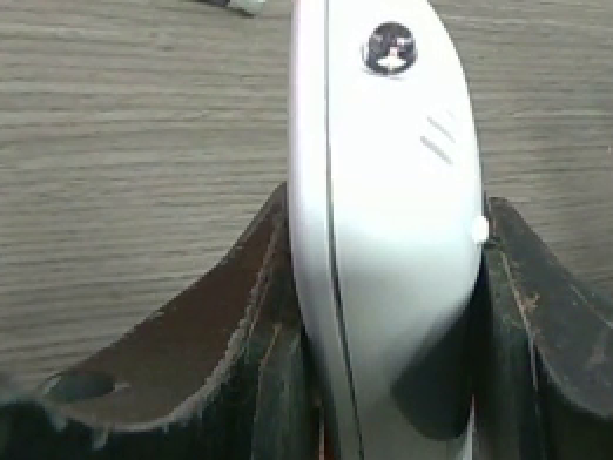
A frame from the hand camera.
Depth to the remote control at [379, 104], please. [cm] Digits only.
8.7

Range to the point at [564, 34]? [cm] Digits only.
30.7

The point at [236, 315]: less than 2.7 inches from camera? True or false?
False

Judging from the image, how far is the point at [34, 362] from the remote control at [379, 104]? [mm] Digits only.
126

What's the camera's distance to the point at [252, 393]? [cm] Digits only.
8.6

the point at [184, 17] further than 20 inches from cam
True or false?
False

